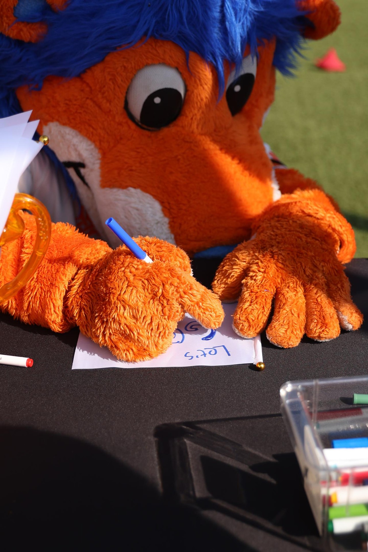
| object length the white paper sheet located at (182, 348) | 201 mm. |
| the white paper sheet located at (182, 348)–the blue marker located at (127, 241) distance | 137 mm. |
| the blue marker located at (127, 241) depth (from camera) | 817 mm. |
